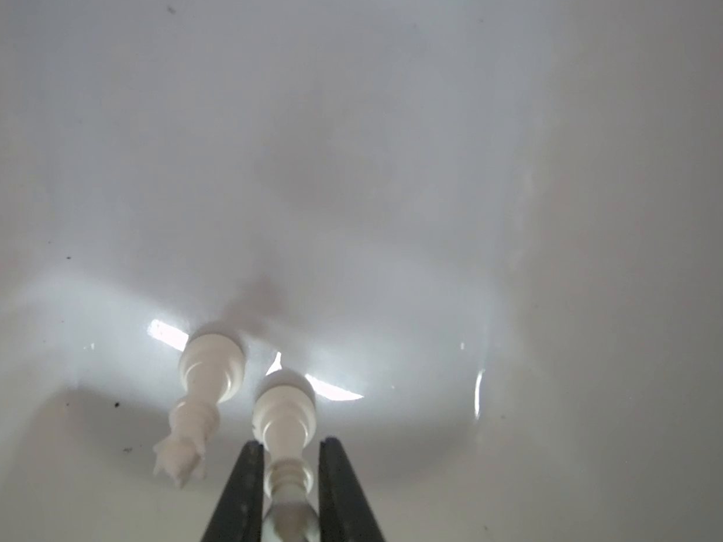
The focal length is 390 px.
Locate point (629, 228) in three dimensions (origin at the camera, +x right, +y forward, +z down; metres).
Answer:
(0.054, 0.093, -0.009)

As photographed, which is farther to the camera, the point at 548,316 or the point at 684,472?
the point at 548,316

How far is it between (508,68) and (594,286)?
5.4 centimetres

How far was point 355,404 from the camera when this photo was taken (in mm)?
131

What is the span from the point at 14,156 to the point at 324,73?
8.4 centimetres

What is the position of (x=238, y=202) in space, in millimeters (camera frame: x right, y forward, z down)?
(-35, 106, -18)

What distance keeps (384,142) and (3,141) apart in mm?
99

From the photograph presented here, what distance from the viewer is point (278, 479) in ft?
0.293

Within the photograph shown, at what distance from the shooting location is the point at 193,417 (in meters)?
0.095

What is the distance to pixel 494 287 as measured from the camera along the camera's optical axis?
0.124m

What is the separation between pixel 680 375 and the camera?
8.4 centimetres

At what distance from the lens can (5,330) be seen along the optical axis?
0.094 metres

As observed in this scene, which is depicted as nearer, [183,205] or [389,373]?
[183,205]

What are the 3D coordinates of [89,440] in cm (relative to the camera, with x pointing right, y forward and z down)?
(-8.8, 11.9, 5.2)

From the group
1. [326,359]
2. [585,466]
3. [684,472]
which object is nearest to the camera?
[684,472]

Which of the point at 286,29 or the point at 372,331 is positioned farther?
the point at 372,331

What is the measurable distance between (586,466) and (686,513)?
21 mm

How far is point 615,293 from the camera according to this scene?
3.81 inches

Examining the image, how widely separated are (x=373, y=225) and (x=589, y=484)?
75 millimetres

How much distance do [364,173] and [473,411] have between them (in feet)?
0.263

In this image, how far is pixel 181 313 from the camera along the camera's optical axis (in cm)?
11.3

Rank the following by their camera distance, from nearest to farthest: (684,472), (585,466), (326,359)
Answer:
1. (684,472)
2. (585,466)
3. (326,359)

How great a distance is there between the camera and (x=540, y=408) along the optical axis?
120 millimetres
